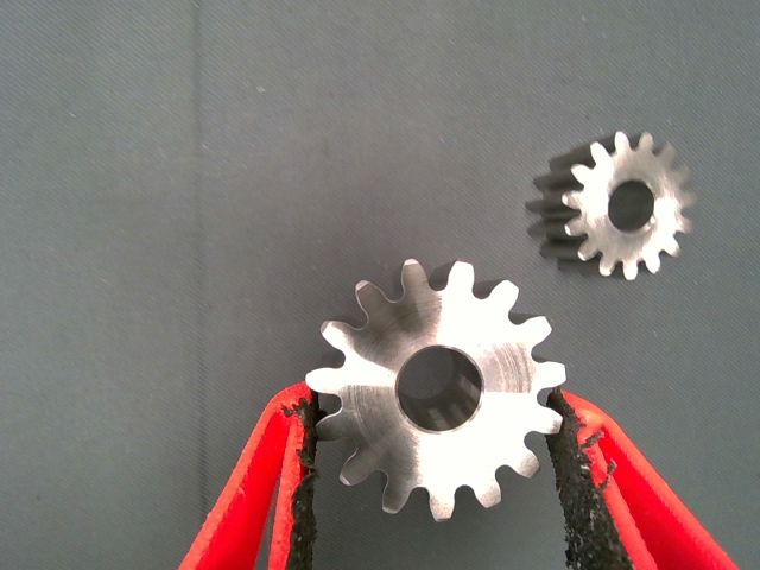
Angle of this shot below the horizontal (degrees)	82
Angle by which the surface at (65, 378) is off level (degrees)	0
